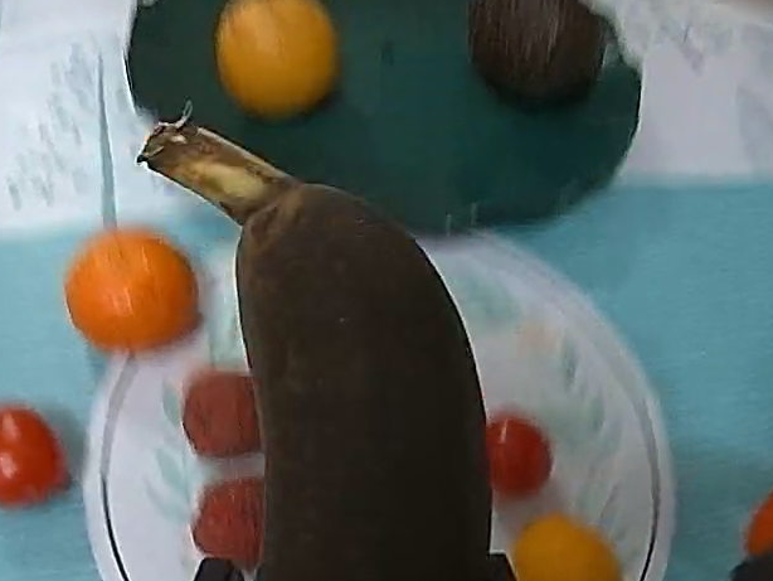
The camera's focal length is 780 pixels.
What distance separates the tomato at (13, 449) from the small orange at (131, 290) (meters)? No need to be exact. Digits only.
0.06

